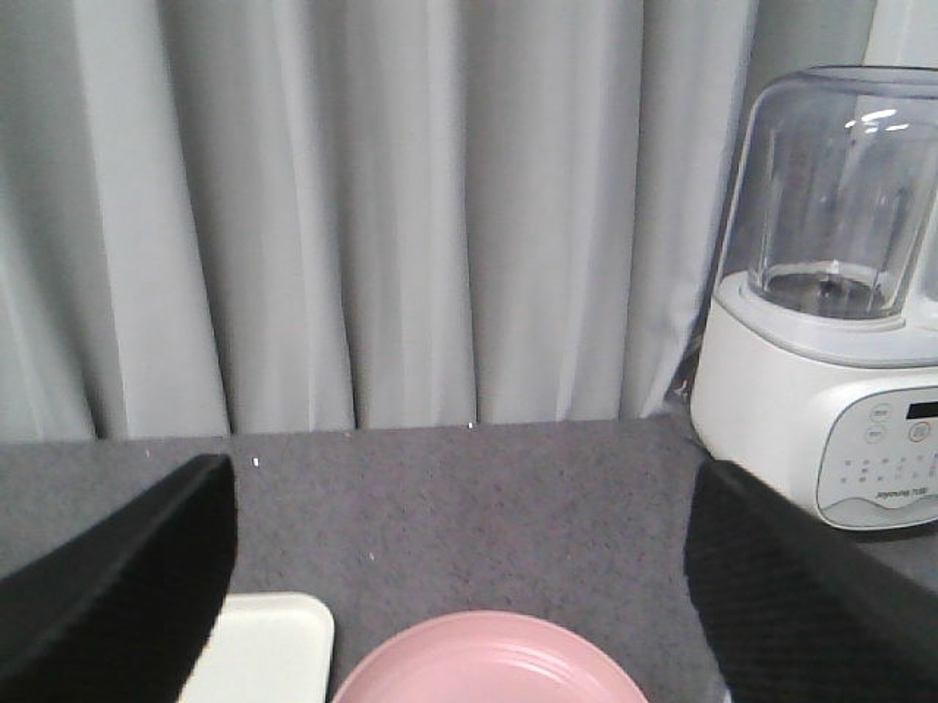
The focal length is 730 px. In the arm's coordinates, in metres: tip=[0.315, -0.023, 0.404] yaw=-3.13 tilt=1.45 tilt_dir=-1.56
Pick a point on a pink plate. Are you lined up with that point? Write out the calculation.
Pink plate: at (477, 655)
Where the gripper would land if lowered straight down: below the picture
Error right in the picture ~ 0.010 m
Error up in the picture ~ 0.238 m
Picture right, in the arm's axes = (cos(yaw), sin(yaw)) = (cos(-3.13), sin(-3.13)) = (-1.000, -0.012)
Picture up, in the arm's axes = (-sin(yaw), cos(yaw)) = (0.012, -1.000)
Move = error right * picture right + error up * picture up = 0.010 * (-1.000, -0.012) + 0.238 * (0.012, -1.000) = (-0.007, -0.238) m
New position = tip + move = (0.315, -0.023) + (-0.007, -0.238) = (0.308, -0.261) m
Length of the move = sqrt((-0.007)**2 + (-0.238)**2) = 0.238 m
Lined up (within 0.02 m)? 0.238 >= 0.02, so no
